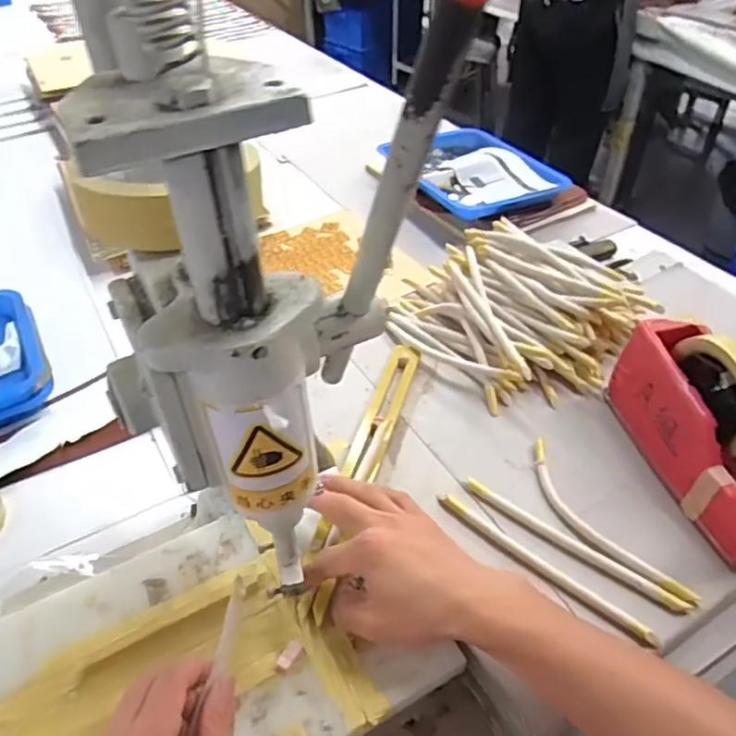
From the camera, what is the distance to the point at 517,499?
1.708 feet

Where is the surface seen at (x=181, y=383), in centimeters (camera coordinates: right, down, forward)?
(-8.9, 0.7, 29.2)

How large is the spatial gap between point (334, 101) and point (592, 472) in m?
1.01

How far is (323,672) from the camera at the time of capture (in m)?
0.42

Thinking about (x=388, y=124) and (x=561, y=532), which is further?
(x=388, y=124)

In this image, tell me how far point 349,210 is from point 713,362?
0.64 m

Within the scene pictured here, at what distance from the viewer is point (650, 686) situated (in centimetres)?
35.3

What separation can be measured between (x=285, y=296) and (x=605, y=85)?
5.930 feet

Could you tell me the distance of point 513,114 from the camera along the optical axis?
6.536 ft

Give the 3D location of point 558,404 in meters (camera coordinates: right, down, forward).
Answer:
(0.187, 0.036, 0.597)

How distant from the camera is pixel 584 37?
1693 mm

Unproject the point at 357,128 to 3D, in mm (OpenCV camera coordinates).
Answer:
(-21, -466, 1193)

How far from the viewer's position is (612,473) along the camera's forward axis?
0.55m

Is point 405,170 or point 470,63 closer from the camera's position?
point 405,170

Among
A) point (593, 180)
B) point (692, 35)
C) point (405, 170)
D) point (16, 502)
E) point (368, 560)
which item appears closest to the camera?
point (405, 170)

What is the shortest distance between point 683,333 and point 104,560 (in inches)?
21.35

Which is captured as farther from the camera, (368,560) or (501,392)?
(501,392)

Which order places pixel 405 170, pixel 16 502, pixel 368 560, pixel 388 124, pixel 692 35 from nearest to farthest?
pixel 405 170, pixel 368 560, pixel 16 502, pixel 388 124, pixel 692 35

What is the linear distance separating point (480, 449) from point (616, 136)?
1741mm

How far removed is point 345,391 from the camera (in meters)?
0.62

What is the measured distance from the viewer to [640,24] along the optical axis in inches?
66.47

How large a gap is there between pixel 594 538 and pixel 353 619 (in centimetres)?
20.0

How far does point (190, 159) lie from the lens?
0.735 ft
